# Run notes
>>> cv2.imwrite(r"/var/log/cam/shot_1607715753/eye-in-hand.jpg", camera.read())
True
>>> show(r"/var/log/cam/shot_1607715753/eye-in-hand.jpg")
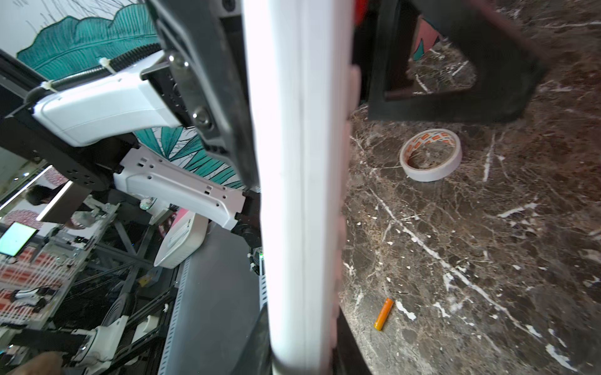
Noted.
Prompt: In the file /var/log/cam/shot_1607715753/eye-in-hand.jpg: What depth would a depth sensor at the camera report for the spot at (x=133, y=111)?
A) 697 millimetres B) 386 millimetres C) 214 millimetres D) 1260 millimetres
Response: C

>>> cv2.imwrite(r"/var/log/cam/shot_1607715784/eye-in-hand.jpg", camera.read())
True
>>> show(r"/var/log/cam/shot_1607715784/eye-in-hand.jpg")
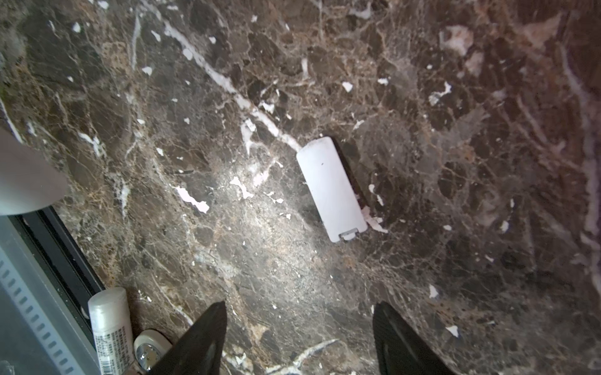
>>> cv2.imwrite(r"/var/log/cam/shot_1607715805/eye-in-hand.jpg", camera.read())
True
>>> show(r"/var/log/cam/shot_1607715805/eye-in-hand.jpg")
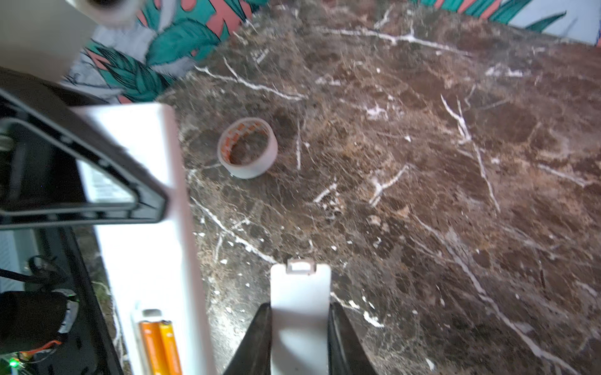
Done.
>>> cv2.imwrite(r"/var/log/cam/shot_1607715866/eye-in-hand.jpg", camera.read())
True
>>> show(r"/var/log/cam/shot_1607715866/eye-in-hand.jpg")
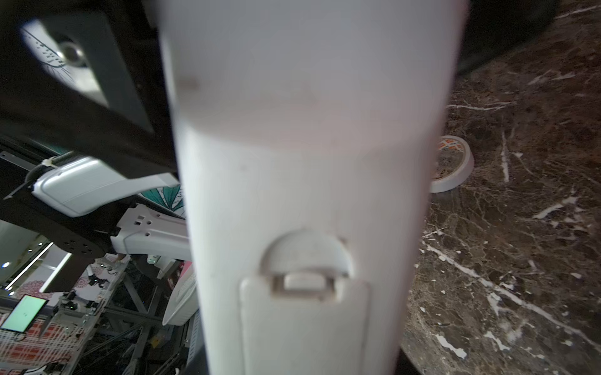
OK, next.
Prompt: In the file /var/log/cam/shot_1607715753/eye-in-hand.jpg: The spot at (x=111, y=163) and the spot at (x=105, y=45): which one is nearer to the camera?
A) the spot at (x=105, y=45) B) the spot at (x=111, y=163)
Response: B

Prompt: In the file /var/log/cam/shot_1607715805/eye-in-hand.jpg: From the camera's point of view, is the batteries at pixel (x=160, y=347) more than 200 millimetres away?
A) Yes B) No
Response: B

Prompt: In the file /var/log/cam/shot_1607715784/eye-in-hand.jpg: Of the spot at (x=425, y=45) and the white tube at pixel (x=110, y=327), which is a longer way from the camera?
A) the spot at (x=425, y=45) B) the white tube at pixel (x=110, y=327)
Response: B

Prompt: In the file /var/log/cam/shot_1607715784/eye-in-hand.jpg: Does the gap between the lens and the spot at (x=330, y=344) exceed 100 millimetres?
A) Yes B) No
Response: A

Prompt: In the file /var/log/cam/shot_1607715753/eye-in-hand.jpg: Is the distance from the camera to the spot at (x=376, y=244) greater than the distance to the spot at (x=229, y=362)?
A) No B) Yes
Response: A

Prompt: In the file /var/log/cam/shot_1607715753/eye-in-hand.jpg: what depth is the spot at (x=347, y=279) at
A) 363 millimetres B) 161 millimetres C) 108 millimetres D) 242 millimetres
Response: A

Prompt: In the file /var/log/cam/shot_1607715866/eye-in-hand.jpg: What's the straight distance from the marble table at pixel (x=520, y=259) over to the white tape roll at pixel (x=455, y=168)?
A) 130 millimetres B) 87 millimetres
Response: A

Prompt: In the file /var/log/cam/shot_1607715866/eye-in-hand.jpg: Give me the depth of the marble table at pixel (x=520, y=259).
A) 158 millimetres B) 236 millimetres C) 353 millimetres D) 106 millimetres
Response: B

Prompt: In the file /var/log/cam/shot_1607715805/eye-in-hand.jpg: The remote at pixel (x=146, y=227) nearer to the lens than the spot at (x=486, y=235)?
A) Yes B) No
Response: A

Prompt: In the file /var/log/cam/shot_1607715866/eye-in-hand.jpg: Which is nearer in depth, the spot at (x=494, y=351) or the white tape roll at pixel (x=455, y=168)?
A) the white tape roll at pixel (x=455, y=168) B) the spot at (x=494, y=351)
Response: B

